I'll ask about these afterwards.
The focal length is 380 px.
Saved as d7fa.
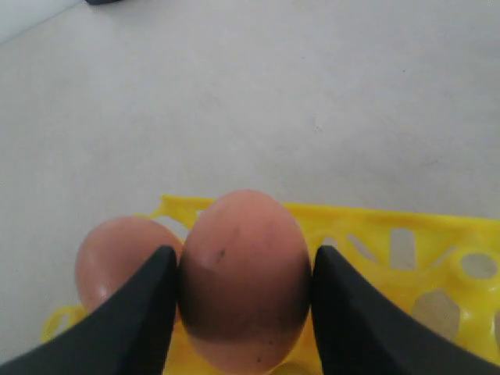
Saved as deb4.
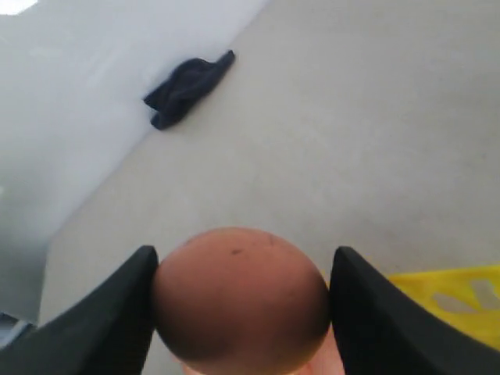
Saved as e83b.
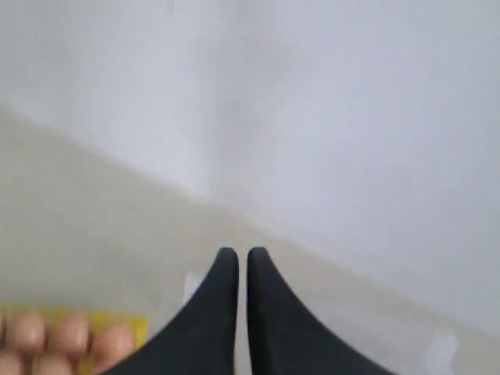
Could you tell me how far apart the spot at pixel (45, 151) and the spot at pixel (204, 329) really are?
37.2 inches

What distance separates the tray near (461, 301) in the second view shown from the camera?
7.8 inches

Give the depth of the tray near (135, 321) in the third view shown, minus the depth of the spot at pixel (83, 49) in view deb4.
-7.1 inches

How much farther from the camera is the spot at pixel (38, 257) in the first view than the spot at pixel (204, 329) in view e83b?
7.1 inches

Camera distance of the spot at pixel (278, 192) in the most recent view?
26.1 inches

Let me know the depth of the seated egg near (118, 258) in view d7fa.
5.5 inches

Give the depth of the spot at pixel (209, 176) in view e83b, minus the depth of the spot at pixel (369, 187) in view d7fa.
20.2 inches

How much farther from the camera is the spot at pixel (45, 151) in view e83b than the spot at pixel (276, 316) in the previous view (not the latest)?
31.6 inches

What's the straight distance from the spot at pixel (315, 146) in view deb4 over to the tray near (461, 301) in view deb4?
8.6 inches

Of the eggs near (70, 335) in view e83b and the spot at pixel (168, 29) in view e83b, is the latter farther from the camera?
Yes

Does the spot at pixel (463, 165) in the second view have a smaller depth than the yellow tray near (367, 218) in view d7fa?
No

